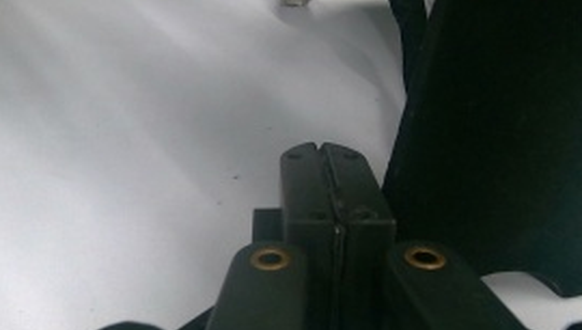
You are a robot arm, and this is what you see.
### Distance from camera: which is greater, the spot at pixel <182, 218> or the black stand at <544, 89>?
spot at pixel <182, 218>

### Need the farther of the spot at pixel <449, 20> and the spot at pixel <248, 121> from the camera.
spot at pixel <248, 121>

### please estimate depth for the spot at pixel <328, 59>
Measure in centimeters. A rough figure will do.
16

### is the camera less than 5 centimetres away from the spot at pixel <518, 210>
Yes or no?
No.

### From where the camera sits, does the spot at pixel <248, 63> lie nearer than the spot at pixel <113, 238>? Yes or no?
No.

